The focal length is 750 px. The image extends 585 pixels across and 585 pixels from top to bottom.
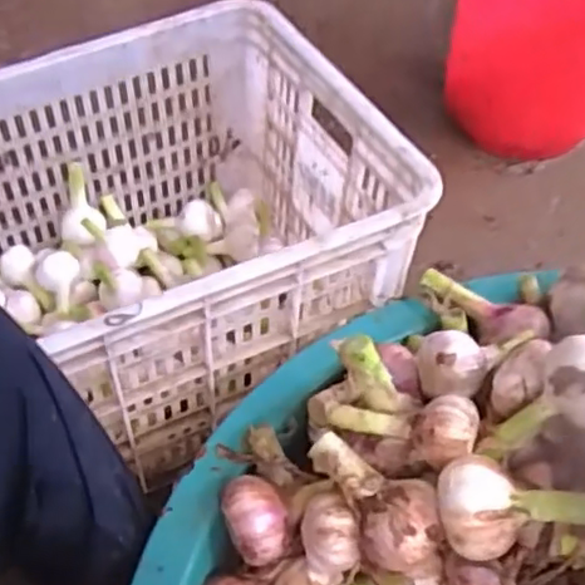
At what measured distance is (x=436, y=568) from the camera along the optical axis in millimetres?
501

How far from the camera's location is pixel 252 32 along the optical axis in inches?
32.78

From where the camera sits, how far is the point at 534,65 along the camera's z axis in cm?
102.7

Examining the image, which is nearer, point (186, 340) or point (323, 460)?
point (323, 460)

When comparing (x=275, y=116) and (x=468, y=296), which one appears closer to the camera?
(x=468, y=296)

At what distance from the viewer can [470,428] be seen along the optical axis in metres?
0.476

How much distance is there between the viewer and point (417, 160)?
661mm

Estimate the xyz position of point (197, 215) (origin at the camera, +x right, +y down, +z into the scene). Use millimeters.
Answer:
(-115, -92, 907)

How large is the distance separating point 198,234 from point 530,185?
479mm

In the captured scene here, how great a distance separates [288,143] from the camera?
87.5 centimetres

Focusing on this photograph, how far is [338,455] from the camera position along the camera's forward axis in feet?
1.576

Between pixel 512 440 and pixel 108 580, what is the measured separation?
279 mm

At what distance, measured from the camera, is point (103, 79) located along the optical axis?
80.1 centimetres

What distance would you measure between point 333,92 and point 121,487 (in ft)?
1.399

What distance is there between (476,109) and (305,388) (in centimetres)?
65.0

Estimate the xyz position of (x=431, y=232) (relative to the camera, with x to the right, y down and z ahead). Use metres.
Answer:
(0.187, -0.079, 1.066)

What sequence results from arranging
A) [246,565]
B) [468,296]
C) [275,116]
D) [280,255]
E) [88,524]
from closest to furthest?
[88,524] → [246,565] → [280,255] → [468,296] → [275,116]

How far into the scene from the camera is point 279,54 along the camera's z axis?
2.660 feet

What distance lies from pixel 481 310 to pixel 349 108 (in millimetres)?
225

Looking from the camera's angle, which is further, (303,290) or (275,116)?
(275,116)

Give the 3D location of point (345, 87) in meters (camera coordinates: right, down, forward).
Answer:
(0.047, -0.187, 0.723)

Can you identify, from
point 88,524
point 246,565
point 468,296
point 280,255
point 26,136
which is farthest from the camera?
point 26,136

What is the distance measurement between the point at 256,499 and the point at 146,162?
523 millimetres
